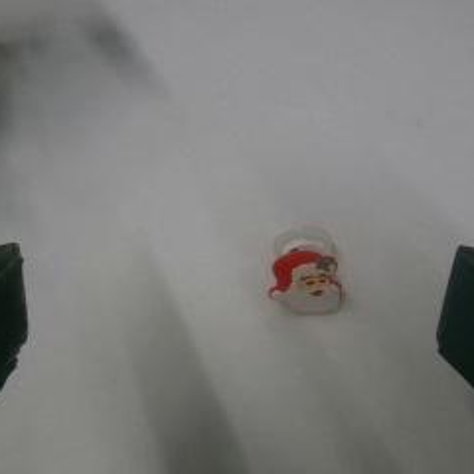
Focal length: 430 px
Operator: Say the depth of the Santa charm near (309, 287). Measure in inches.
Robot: Somewhere near 5.3in.
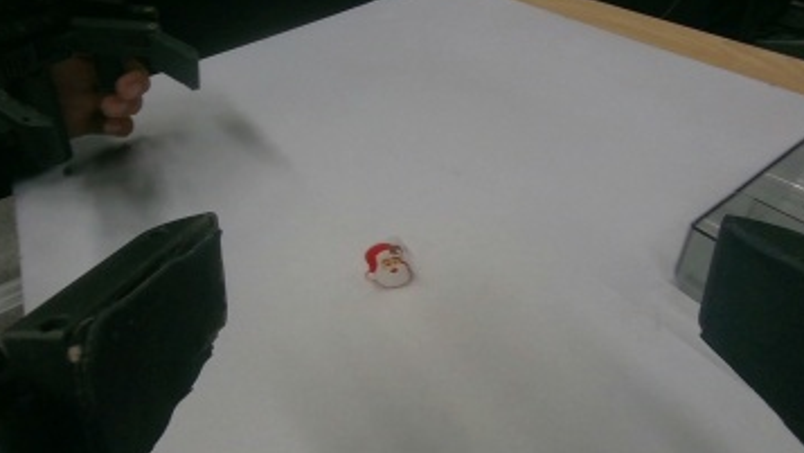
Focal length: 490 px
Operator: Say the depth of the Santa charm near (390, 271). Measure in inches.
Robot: Somewhere near 10.0in.
